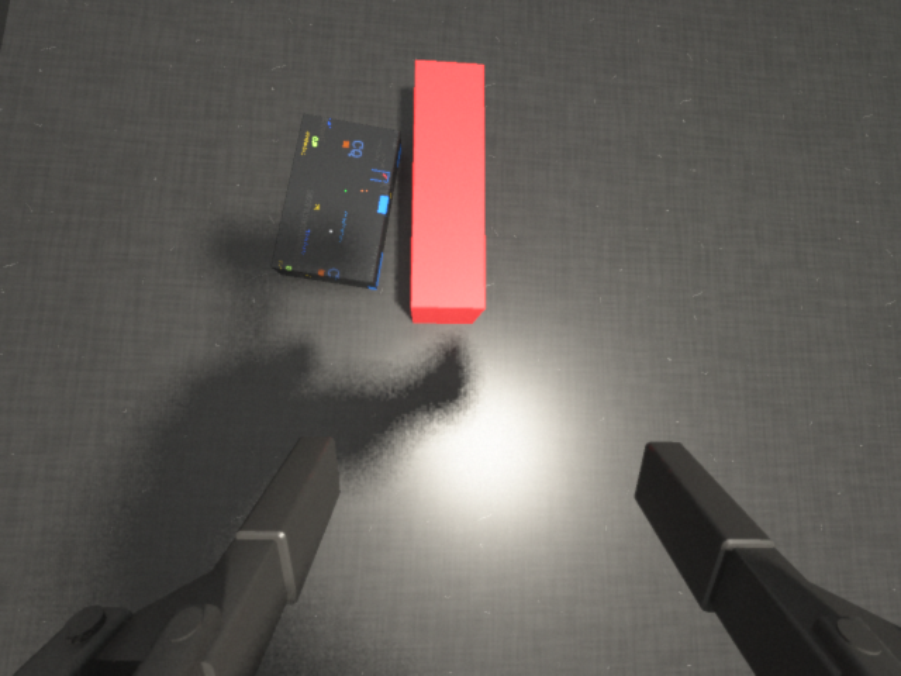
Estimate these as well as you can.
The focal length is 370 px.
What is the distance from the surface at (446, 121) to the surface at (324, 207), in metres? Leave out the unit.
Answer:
0.11
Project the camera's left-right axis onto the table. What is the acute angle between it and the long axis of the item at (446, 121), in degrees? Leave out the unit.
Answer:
90
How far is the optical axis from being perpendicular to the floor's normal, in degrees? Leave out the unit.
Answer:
82
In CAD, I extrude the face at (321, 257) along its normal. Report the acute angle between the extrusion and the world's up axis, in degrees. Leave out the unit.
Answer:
0
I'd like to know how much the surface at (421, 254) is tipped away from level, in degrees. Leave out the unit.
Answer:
0
